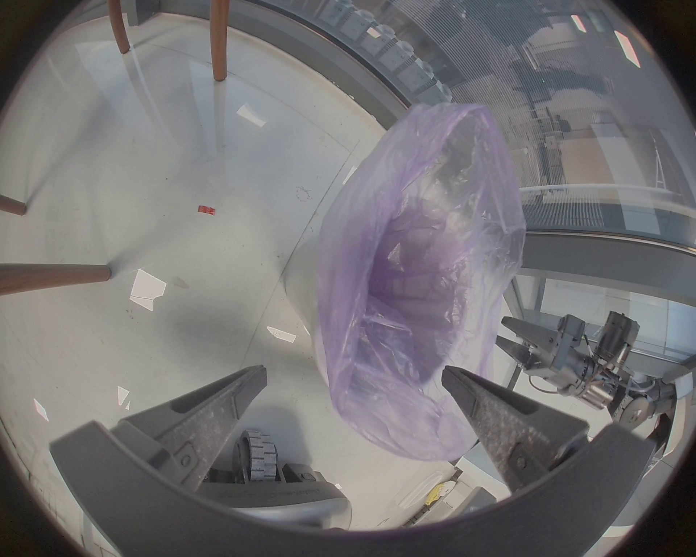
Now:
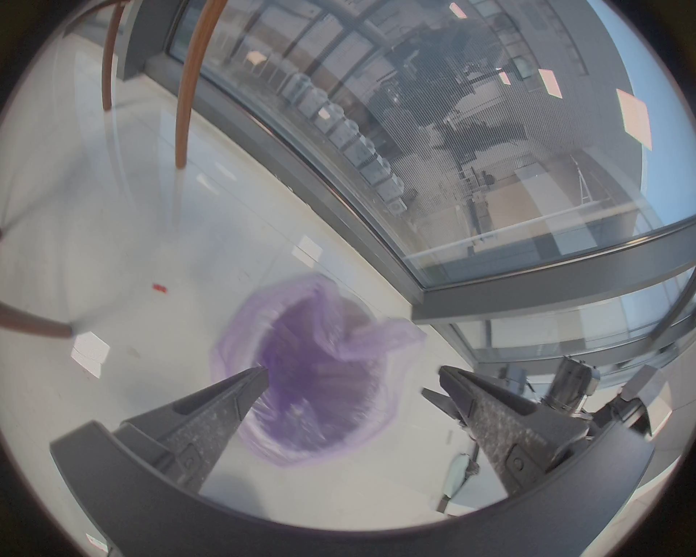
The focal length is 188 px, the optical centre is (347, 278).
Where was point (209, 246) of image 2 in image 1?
[259, 161]
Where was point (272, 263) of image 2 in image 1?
[332, 180]
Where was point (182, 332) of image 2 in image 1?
[231, 259]
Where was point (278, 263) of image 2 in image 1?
[339, 181]
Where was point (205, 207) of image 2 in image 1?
[251, 119]
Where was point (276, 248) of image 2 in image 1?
[337, 164]
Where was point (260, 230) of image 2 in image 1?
[318, 143]
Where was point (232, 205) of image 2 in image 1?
[284, 116]
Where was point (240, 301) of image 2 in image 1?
[296, 223]
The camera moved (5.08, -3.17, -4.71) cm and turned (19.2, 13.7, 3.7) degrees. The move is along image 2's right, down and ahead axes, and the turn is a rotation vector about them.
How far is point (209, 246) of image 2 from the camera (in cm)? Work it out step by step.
In image 1: (259, 161)
Lens distortion: too large to triangulate
Depth by eye ≈ 33.7 cm
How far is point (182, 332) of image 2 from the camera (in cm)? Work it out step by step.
In image 1: (231, 259)
Lens distortion: too large to triangulate
Depth by eye ≈ 27.6 cm
